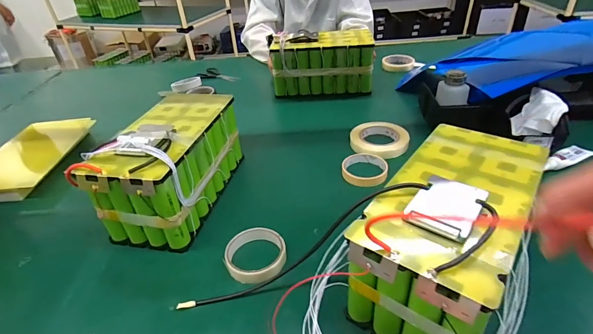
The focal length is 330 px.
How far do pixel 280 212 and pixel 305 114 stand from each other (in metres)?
0.471

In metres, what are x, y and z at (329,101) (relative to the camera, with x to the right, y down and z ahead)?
(0.094, -0.188, 0.958)

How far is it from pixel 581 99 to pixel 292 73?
65.2 centimetres

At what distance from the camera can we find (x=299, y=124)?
98.9 centimetres

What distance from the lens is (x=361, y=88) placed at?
2.947 ft

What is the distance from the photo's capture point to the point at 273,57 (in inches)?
34.67

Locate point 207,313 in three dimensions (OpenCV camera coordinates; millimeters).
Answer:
(-113, 187, 423)

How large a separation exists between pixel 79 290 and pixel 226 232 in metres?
0.219

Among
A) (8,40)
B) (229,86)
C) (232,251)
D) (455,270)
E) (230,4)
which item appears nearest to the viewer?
(455,270)

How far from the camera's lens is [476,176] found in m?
0.390

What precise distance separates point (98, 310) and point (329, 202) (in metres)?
0.369

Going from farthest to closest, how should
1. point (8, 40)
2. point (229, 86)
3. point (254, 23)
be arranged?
point (8, 40), point (254, 23), point (229, 86)

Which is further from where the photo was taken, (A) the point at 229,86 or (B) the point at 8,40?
(B) the point at 8,40

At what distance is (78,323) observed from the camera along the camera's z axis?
1.403ft

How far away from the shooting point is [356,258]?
0.328 m

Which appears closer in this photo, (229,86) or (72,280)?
(72,280)

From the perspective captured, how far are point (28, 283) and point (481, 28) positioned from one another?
2.845m

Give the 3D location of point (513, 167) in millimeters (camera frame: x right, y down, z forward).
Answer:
(258, 0, 395)

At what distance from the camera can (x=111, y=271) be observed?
19.45 inches

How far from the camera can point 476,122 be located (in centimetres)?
69.9

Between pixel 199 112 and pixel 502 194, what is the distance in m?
0.474

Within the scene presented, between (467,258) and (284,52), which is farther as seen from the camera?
(284,52)

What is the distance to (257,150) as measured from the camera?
74.1 cm
